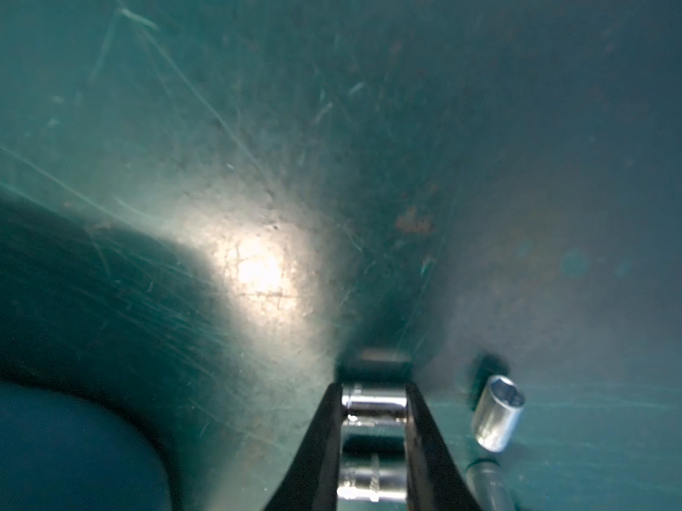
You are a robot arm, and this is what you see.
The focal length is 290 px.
* **the storage box located at (41, 442) distance from lens:** 8.9 cm
* **Distance (the spot at pixel (680, 230), the socket located at (374, 403)):** 9.5 cm
* **estimated 3D distance, the storage box located at (41, 442) to the spot at pixel (191, 293):** 5.6 cm
* **camera-to-socket located at (374, 403) distance:** 9.3 cm
* **depth at the spot at pixel (680, 230):** 6.8 cm
* **3D dist the spot at pixel (267, 480) to the spot at pixel (317, 429):** 6.5 cm
